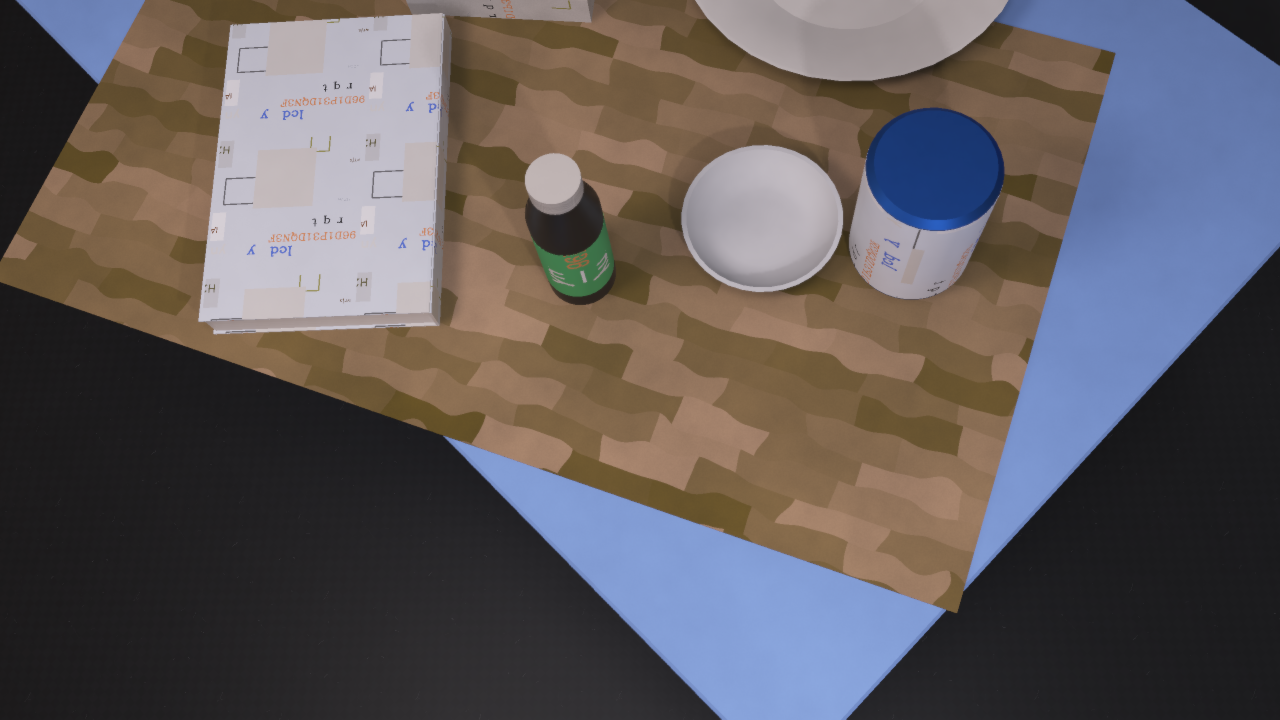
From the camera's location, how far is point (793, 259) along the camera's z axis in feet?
2.474

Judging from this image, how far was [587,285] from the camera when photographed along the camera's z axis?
73.1 cm

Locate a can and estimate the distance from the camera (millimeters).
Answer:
(924, 201), 646 millimeters

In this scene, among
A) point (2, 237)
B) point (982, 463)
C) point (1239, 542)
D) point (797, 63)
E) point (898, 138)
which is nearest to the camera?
point (898, 138)

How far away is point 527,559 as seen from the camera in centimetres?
137.5

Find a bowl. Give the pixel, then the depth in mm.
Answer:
(762, 218), 765 mm

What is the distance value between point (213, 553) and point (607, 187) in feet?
2.786

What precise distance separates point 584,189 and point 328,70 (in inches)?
9.63

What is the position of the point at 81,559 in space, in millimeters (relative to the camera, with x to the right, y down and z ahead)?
(-652, 233, 1413)

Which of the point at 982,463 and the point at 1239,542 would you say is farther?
the point at 1239,542

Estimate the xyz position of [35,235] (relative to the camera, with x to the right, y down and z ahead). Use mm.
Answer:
(-401, -83, 804)

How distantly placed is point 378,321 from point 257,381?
77.0 cm

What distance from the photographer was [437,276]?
761mm

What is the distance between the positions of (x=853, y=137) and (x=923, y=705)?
2.437 ft

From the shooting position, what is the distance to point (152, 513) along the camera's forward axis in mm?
1425

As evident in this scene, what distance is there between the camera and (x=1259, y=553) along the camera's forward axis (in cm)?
131.8

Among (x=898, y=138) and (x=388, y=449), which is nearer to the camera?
(x=898, y=138)

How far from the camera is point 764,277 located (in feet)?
2.456

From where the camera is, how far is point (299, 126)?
0.788 metres
